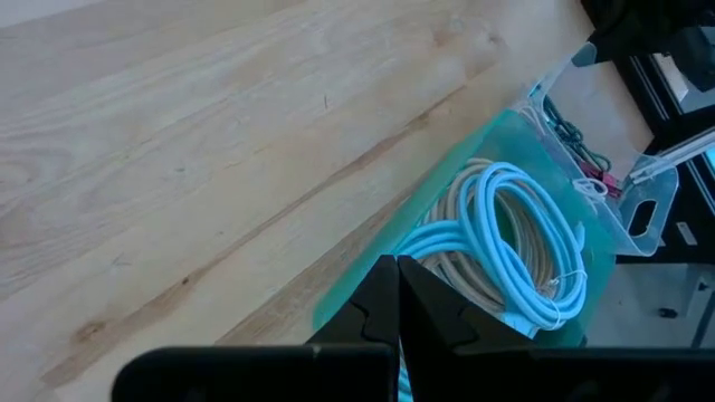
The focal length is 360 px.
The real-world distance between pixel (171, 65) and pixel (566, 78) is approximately 0.47 m.
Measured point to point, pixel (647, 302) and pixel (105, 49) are 2.52 m apart.
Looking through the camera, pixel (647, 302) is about 1.95 m away.
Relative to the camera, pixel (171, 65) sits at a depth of 0.26 m.
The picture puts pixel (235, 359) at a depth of 0.04 m.
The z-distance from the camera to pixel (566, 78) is 0.48 m.
